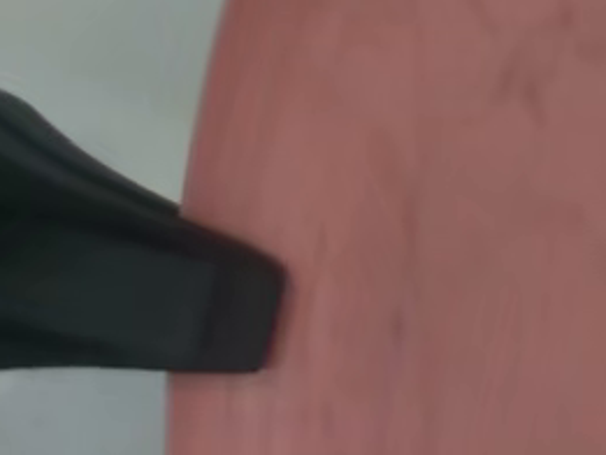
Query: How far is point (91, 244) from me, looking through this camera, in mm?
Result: I'd say 284 millimetres.
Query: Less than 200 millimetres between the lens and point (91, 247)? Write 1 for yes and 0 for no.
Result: 0
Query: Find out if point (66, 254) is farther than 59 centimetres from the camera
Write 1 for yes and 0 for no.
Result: 0
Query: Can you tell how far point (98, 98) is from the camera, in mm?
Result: Around 616 millimetres.
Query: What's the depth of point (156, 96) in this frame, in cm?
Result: Approximately 59.7 centimetres.
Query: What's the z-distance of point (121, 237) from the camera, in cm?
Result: Depth: 28.2 centimetres.
